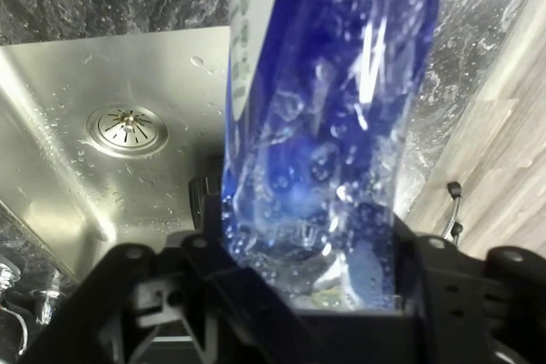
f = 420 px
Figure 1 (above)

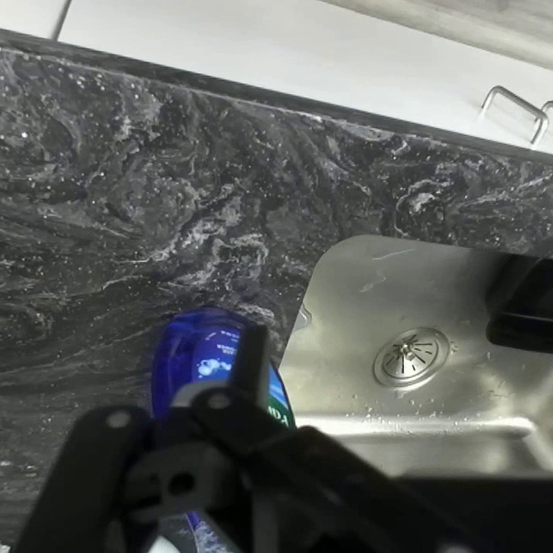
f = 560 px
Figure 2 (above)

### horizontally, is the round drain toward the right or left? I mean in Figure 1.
Left.

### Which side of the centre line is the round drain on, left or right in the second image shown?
Right.

